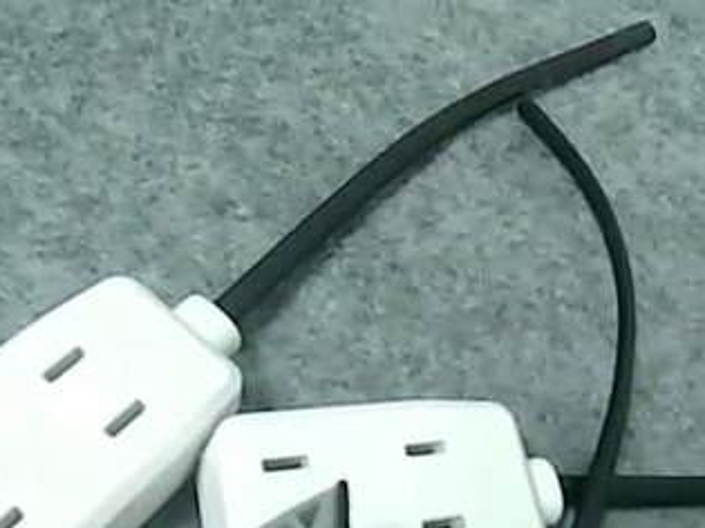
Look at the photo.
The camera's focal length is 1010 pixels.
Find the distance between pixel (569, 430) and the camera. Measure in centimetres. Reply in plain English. Looking through the camera, pixel (569, 430) is about 17.9 centimeters away.
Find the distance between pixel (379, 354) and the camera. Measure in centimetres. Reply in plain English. Looking through the camera, pixel (379, 354) is about 18.1 centimeters away.
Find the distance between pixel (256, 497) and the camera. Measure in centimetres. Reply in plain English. Looking through the camera, pixel (256, 497) is about 14.0 centimeters away.
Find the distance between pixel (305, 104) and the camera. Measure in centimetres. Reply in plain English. Looking through the camera, pixel (305, 104) is about 20.6 centimeters away.
